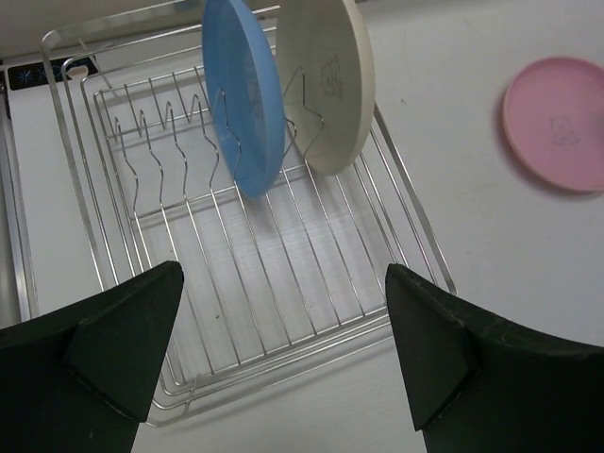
The range from the camera to the surface at 562,72 is 53.2 centimetres.
The range from the camera to the surface at 110,85 is 48.0 centimetres.
The range from the camera to the surface at 176,149 is 47.1 centimetres.
The range from the camera to the surface at 429,322 is 9.9 centimetres.
The range from the camera to the surface at 276,420 is 41.4 centimetres.
The range from the camera to the surface at 157,232 is 44.8 centimetres.
